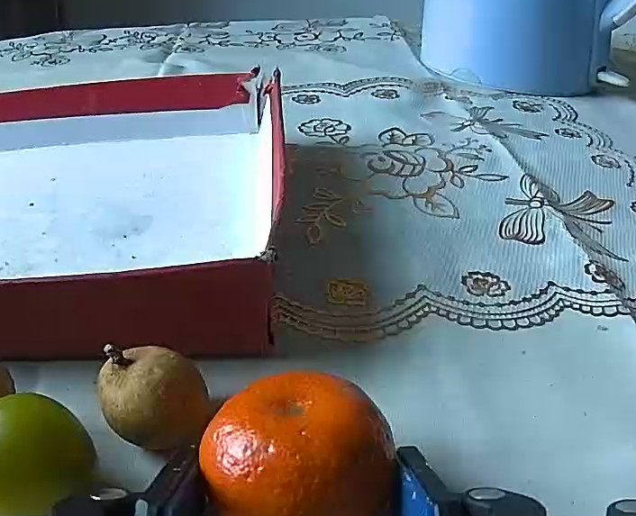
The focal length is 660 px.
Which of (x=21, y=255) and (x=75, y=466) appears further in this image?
(x=21, y=255)

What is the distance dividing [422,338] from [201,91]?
0.196m

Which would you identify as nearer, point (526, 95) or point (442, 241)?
point (442, 241)

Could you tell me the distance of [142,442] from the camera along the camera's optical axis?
0.544ft

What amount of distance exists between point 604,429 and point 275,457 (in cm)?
10.3

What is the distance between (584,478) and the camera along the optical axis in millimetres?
164

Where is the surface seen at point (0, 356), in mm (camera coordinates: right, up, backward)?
(-100, -30, -196)

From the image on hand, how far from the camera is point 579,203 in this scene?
30.7 centimetres

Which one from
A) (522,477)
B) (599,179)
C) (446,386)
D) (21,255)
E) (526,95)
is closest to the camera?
(522,477)

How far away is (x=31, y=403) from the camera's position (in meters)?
0.142

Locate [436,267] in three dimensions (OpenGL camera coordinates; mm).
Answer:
(45, -3, -257)

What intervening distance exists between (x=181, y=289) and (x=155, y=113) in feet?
0.609

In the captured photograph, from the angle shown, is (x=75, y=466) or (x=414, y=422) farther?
(x=414, y=422)

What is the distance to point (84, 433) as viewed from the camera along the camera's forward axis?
0.480ft

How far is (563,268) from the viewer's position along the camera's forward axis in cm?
25.6

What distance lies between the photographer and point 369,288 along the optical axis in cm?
24.3

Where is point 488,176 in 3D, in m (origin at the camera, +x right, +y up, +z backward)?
(0.084, 0.040, -0.325)

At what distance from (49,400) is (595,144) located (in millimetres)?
337

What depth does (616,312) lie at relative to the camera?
230 mm

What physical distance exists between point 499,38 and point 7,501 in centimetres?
43.7

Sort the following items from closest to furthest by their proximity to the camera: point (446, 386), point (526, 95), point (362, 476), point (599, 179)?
point (362, 476) → point (446, 386) → point (599, 179) → point (526, 95)

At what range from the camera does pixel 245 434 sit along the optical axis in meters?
0.139

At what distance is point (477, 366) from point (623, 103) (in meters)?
0.348
